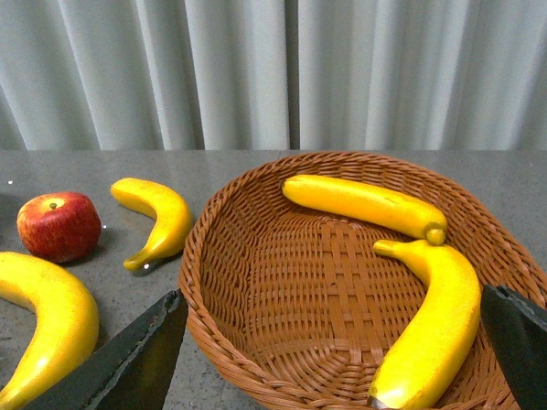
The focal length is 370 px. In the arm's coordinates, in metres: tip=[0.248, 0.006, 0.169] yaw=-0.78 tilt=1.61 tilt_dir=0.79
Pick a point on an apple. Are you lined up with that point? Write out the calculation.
Apple: at (58, 223)
Going straight down, the gripper lands: below the picture
Error right in the picture ≈ -0.236 m
Error up in the picture ≈ 0.223 m
Picture right, in the arm's axes = (cos(yaw), sin(yaw)) = (cos(-0.78), sin(-0.78)) = (0.711, -0.703)
Picture up, in the arm's axes = (-sin(yaw), cos(yaw)) = (0.703, 0.711)
Move = error right × picture right + error up × picture up = -0.236 × (0.711, -0.703) + 0.223 × (0.703, 0.711) = (-0.011, 0.324) m
Goal = tip + move = (0.248, 0.006) + (-0.011, 0.324) = (0.237, 0.330) m
Length of the move = √((-0.011)² + 0.324²) = 0.324 m
Lined up (within 0.02 m)? 0.324 ≥ 0.02, so no
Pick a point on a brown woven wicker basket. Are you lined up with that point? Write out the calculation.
Brown woven wicker basket: at (297, 310)
Going straight down, the gripper lands: below the picture
Error right in the picture ≈ -0.009 m
Error up in the picture ≈ 0.147 m
Picture right, in the arm's axes = (cos(yaw), sin(yaw)) = (cos(-0.78), sin(-0.78)) = (0.711, -0.703)
Picture up, in the arm's axes = (-sin(yaw), cos(yaw)) = (0.703, 0.711)
Move = error right × picture right + error up × picture up = -0.009 × (0.711, -0.703) + 0.147 × (0.703, 0.711) = (0.097, 0.111) m
Goal = tip + move = (0.248, 0.006) + (0.097, 0.111) = (0.345, 0.117) m
Length of the move = √(0.097² + 0.111²) = 0.147 m
Lined up (within 0.02 m)? 0.147 ≥ 0.02, so no
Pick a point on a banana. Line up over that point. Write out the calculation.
Banana: at (35, 284)
Going straight down, the gripper lands: below the picture
Error right in the picture ≈ -0.221 m
Error up in the picture ≈ 0.154 m
Picture right, in the arm's axes = (cos(yaw), sin(yaw)) = (cos(-0.78), sin(-0.78)) = (0.711, -0.703)
Picture up, in the arm's axes = (-sin(yaw), cos(yaw)) = (0.703, 0.711)
Move = error right × picture right + error up × picture up = -0.221 × (0.711, -0.703) + 0.154 × (0.703, 0.711) = (-0.049, 0.265) m
Goal = tip + move = (0.248, 0.006) + (-0.049, 0.265) = (0.199, 0.271) m
Length of the move = √((-0.049)² + 0.265²) = 0.269 m
Lined up before moving (within 0.02 m)? 0.269 ≥ 0.02, so no
